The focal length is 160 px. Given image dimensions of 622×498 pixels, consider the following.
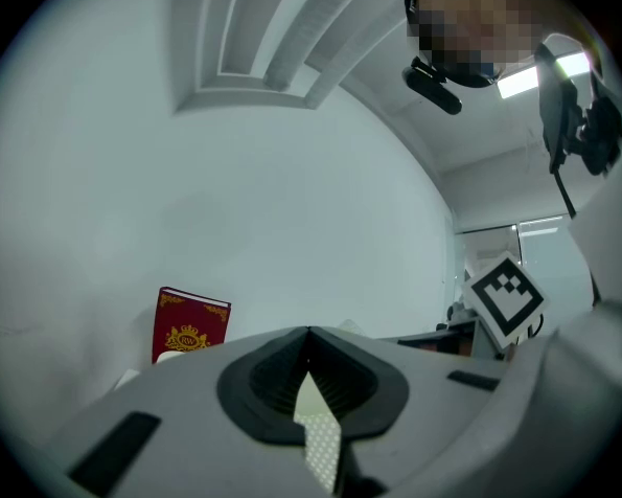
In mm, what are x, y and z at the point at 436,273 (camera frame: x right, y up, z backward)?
(1215, -237, -1299)

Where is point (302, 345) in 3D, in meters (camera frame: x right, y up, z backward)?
(-0.005, -0.066, -0.097)

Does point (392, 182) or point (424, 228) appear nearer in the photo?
point (392, 182)

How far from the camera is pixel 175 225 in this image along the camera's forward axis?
36.2cm

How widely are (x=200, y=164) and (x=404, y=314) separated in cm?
128.8

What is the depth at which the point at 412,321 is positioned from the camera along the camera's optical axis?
0.972m

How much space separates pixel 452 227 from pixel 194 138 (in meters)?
2.918

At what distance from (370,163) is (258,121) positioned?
67.3 cm

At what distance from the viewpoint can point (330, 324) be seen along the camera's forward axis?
0.597 metres

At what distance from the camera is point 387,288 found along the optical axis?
81.8 centimetres

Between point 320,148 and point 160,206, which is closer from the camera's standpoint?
point 160,206

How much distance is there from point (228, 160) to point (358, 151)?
0.719 m

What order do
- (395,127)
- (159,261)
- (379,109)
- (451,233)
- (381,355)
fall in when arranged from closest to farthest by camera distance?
1. (381,355)
2. (159,261)
3. (379,109)
4. (395,127)
5. (451,233)

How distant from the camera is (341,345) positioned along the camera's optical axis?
80 millimetres

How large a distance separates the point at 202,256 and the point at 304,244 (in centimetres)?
34.2

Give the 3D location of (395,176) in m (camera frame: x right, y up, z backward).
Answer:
(0.624, 0.533, -1.027)

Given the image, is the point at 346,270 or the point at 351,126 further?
the point at 351,126

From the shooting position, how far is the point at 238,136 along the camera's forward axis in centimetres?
47.8

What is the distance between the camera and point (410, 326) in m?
0.953

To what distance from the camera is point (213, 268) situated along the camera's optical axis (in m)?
0.411

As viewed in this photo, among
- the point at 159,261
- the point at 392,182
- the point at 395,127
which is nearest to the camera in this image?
the point at 159,261

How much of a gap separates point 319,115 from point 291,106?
16.7 centimetres

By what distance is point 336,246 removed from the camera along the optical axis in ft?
2.138
